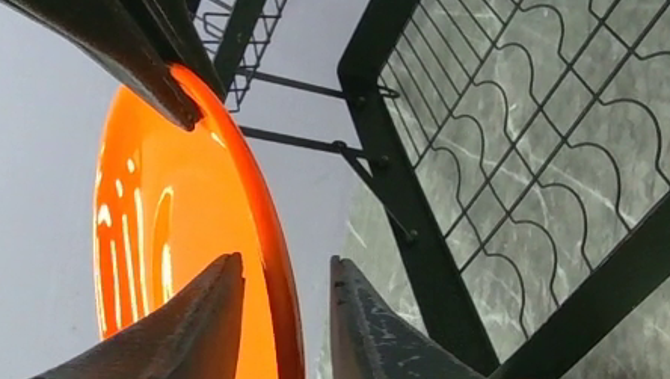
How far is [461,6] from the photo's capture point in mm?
606

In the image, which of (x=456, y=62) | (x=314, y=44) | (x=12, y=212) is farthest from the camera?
(x=314, y=44)

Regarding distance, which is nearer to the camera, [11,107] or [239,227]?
[239,227]

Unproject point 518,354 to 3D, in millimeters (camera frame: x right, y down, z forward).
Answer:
(107, 97, 385)

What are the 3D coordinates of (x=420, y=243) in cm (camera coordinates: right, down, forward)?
(6.9, 4.4, 53.3)

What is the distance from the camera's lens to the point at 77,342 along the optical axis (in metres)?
0.678

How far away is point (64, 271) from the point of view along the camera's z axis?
66.6 cm

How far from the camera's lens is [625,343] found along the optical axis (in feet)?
1.320

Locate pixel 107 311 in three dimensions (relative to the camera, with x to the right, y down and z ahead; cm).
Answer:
(-9.0, 4.8, 25.4)

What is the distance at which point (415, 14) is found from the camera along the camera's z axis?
2.216 feet

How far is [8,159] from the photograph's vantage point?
2.084 ft

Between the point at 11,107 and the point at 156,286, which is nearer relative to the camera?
the point at 156,286

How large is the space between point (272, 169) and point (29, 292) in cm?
28.8

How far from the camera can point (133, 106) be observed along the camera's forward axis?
21.0cm

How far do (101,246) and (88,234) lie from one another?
452mm

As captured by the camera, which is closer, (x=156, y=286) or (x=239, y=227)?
(x=239, y=227)

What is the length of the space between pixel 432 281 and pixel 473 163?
106 millimetres

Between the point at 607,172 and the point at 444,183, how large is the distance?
6.86 inches

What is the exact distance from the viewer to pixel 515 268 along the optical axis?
1.547 ft

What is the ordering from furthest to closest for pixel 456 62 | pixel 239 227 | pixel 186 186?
pixel 456 62 → pixel 186 186 → pixel 239 227

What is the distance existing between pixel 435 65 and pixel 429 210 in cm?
14.9

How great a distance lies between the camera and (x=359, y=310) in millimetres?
106

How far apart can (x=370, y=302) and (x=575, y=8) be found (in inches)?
16.38
